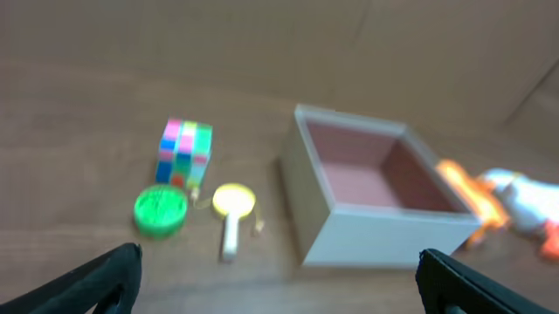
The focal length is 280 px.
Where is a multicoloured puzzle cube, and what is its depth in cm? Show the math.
Position in the image: (185, 145)
Endpoints: (159, 148), (209, 159)
Apparent size = √((209 - 159)² + (159 - 148)²) = 51 px
Physical size ≈ 5.7 cm
Depth = focal length · physical size / apparent size = 280 · 5.7 / 51 = 31.3 cm
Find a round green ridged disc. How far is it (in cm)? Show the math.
Position in the image: (162, 204)
Endpoints: (161, 185), (161, 236)
Apparent size = 236 - 185 = 51 px
Physical size ≈ 5.7 cm
Depth = focal length · physical size / apparent size = 280 · 5.7 / 51 = 31.3 cm
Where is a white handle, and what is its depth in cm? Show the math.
Position in the image: (231, 219)
Endpoints: (228, 261), (232, 214)
Apparent size = √((232 - 228)² + (261 - 214)²) = 47 px
Physical size ≈ 5.4 cm
Depth = focal length · physical size / apparent size = 280 · 5.4 / 47 = 32.2 cm
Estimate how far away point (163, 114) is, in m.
0.47
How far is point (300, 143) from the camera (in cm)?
37.1
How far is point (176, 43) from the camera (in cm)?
54.0
